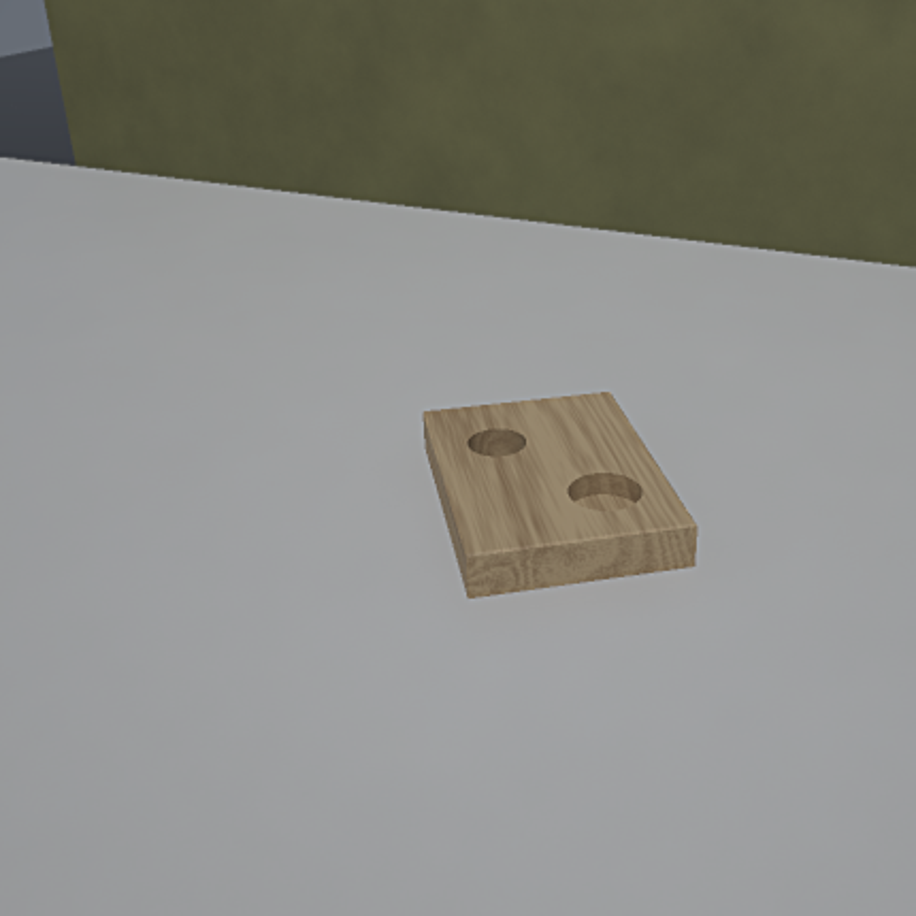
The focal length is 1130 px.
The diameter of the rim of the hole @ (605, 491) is 16 mm.
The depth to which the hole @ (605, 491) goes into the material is 6 mm.
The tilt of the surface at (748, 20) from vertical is 0°.
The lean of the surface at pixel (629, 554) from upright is 0°.
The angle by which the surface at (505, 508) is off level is 0°.
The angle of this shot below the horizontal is 29°.
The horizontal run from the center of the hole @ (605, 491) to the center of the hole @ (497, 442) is 33 mm.
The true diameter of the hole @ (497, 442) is 14 mm.
